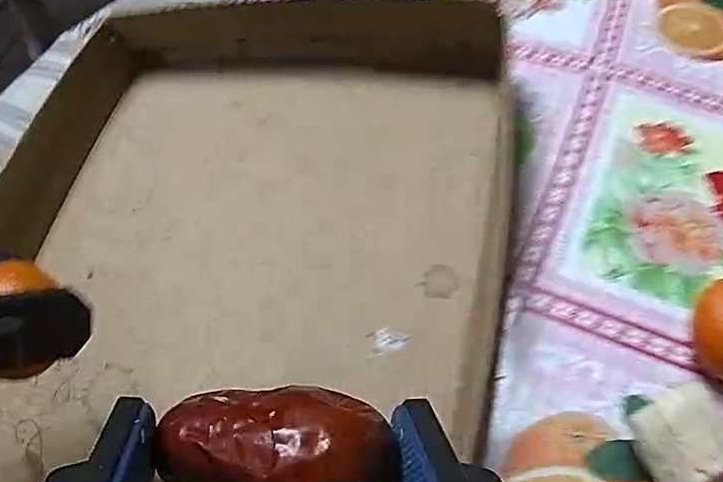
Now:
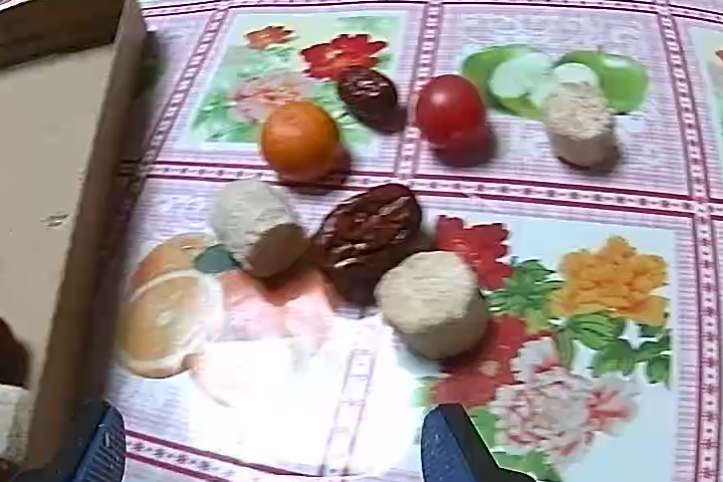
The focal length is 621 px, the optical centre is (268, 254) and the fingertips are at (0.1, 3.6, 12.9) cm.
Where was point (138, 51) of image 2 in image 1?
[512, 110]
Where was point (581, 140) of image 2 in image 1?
out of view
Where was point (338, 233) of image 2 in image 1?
out of view
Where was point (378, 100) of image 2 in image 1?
out of view
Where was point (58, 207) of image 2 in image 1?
[395, 318]
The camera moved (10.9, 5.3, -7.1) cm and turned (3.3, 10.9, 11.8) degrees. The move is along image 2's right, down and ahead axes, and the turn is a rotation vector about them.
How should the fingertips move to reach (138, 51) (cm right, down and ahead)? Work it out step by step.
Match in image 1: (512, 110)
Lens distortion: too large to triangulate
Estimated depth ≈ 32.4 cm
Right of the camera ≈ -7.2 cm
Down from the camera ≈ -11.2 cm
Offset = (right, down, depth) − fingertips = (-7.2, -11.2, 32.4) − (0.1, 3.6, 12.9) = (-7.3, -14.8, 19.5) cm
Is that point where the fingertips would close? no
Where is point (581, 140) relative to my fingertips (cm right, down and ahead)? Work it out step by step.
Match in image 1: out of view, so can't triangulate
Estimated depth ≈ 20.9 cm
Right of the camera ≈ 11.7 cm
Down from the camera ≈ -4.3 cm
Offset = (right, down, depth) − fingertips = (11.7, -4.3, 20.9) − (0.1, 3.6, 12.9) = (11.6, -7.9, 8.0) cm
Is that point where the fingertips would close? no
